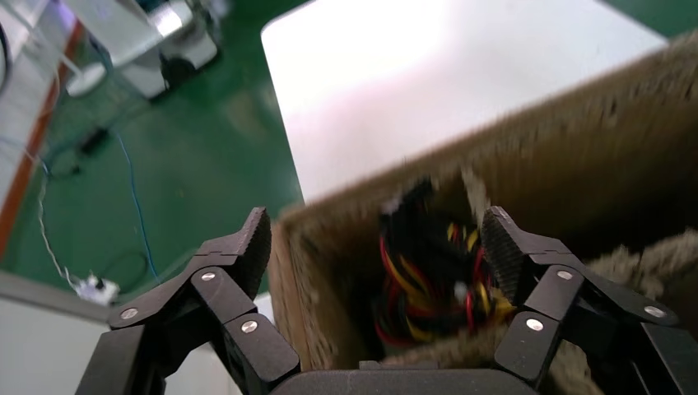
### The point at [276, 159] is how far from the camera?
1.57 metres.

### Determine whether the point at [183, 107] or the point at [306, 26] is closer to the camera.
The point at [306, 26].

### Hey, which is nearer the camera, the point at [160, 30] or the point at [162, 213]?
The point at [162, 213].

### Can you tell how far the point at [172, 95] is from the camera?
2.13 metres.

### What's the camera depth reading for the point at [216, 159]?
1.70 metres.

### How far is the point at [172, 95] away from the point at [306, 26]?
1.74 metres.

